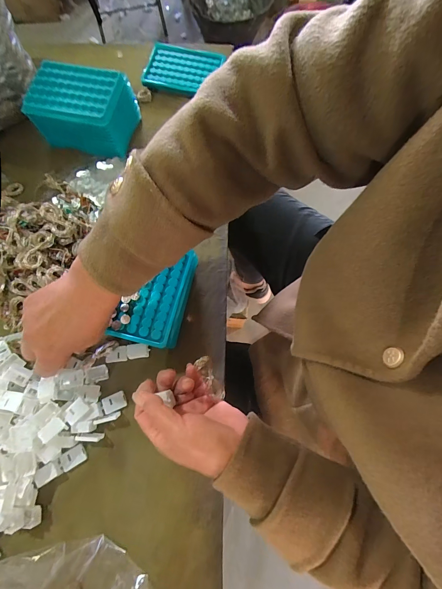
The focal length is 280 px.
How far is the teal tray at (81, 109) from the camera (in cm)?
43.2
